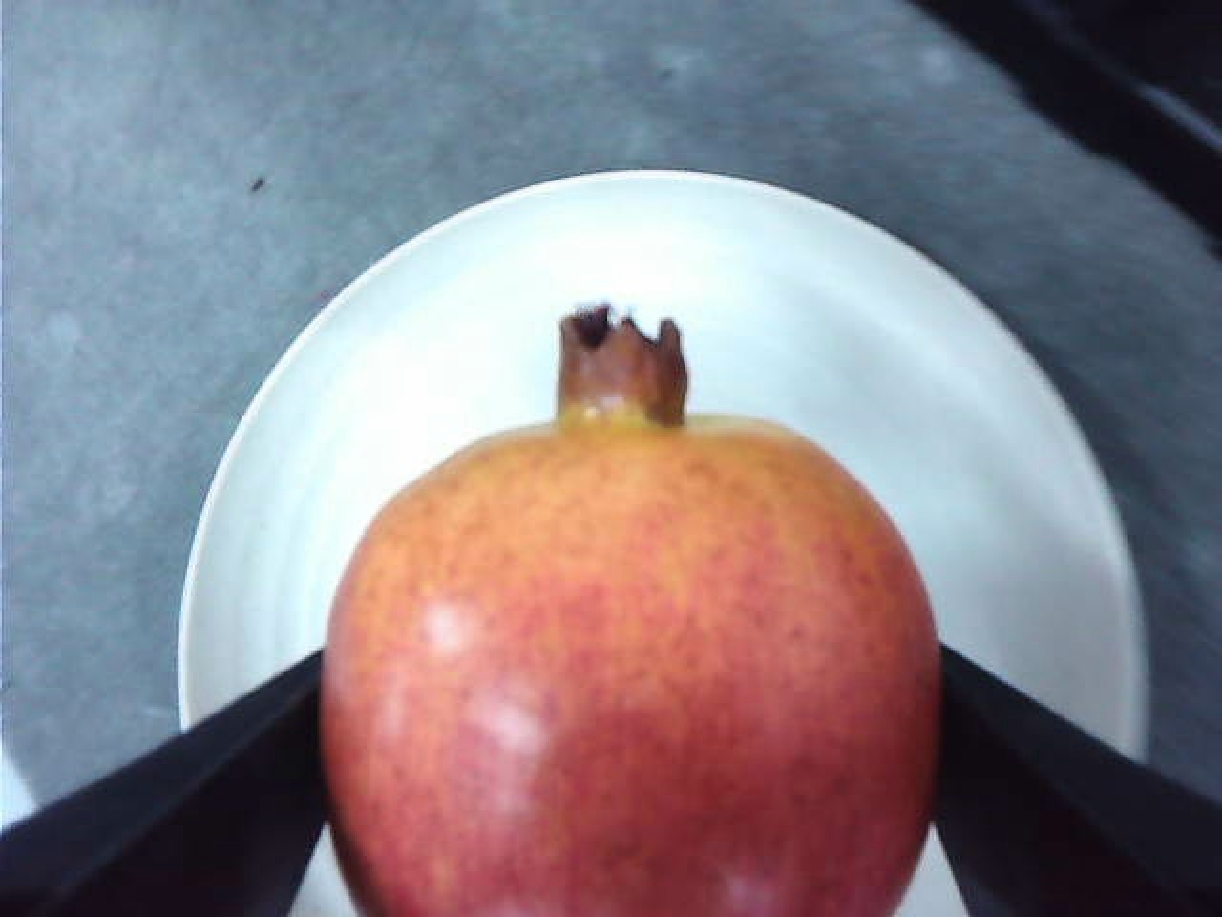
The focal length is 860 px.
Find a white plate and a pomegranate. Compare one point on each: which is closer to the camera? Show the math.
White plate: pixel (829, 333), depth ≈ 19.5 cm
Pomegranate: pixel (631, 660), depth ≈ 8.0 cm
Compare the depths: 8.0 < 19.5
Closer: pomegranate
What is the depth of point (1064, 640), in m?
0.177
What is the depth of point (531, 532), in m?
0.087
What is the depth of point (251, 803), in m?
0.089
